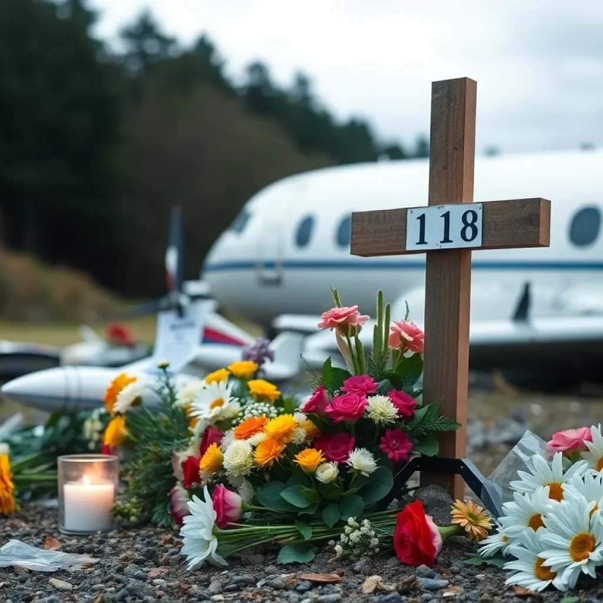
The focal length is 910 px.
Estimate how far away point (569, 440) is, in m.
2.924
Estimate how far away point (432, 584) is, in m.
2.494
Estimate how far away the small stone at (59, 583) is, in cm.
273.2
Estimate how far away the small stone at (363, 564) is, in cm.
269.7
